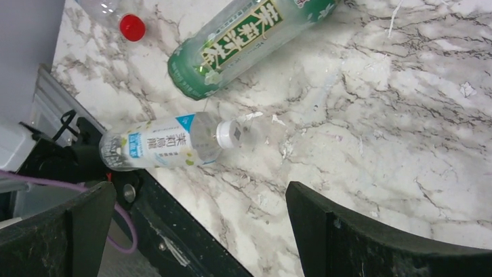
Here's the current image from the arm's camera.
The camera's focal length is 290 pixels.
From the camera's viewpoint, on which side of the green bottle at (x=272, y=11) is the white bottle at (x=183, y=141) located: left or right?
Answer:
left
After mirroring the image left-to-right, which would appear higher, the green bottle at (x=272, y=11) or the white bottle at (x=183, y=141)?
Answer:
the green bottle
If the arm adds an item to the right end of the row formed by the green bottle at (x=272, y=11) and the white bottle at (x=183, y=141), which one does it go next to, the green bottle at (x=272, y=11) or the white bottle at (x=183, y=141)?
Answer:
the green bottle
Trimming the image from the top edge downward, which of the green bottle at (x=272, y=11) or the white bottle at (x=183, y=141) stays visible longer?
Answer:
the white bottle
